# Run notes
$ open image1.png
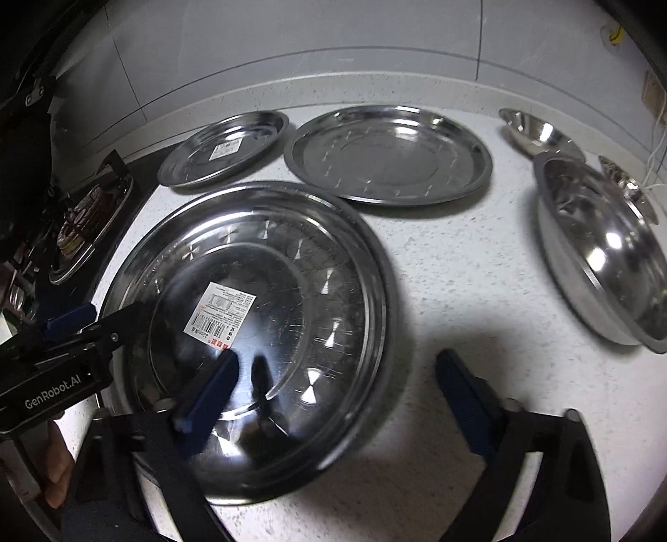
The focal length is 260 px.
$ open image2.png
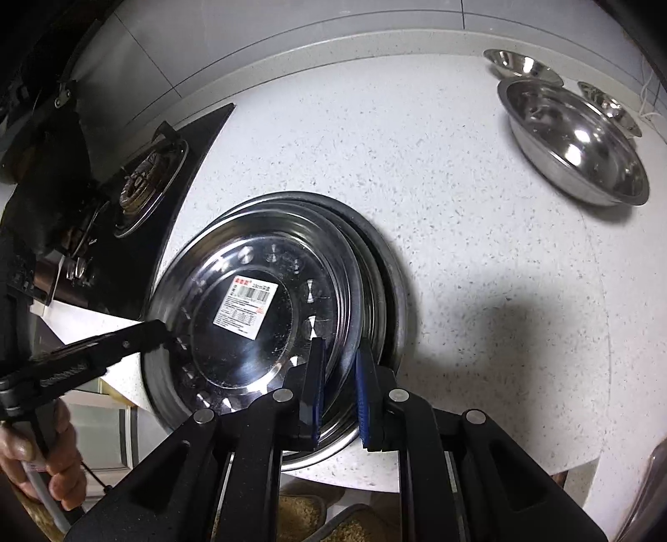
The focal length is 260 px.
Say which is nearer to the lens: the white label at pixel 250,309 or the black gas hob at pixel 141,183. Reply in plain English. The white label, by the look of it.
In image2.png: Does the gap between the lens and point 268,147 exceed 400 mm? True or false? false
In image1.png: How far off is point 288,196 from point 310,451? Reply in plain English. About 162 mm.
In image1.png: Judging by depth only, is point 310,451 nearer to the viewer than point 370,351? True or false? true
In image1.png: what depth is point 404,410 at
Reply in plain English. Around 112 mm.
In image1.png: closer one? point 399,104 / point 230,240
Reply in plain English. Point 230,240, it seems.
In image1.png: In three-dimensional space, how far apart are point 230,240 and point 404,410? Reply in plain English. I get 163 mm.
